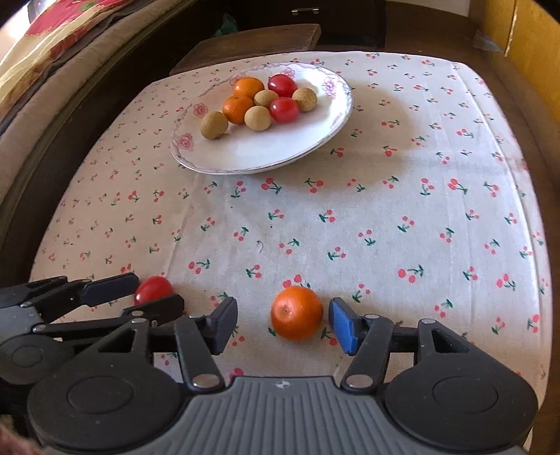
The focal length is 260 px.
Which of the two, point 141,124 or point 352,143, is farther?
point 141,124

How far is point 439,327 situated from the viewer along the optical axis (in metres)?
0.078

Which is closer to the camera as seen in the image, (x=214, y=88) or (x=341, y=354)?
(x=341, y=354)

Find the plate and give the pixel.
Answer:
(315, 137)

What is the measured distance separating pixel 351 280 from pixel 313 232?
1.78 inches

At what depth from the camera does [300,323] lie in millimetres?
146

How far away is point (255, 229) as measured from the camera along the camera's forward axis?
203 millimetres

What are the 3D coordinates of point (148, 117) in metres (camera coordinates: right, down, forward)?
(-0.204, -0.193, 0.327)

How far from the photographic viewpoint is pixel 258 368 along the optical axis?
0.518 ft

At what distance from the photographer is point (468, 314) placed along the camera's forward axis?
5.46 inches

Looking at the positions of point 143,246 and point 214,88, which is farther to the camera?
point 214,88

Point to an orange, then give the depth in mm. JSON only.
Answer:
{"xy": [296, 312], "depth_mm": 147}

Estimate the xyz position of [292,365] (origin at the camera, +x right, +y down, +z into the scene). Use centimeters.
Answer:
(0.6, 7.8, 15.5)

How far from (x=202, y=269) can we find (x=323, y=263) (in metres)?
0.094

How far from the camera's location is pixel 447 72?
241 millimetres

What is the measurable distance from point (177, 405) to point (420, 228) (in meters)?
0.184

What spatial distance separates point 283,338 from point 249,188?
127 mm

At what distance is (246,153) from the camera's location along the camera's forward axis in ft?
0.763

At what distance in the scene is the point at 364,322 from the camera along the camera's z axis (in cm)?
10.1
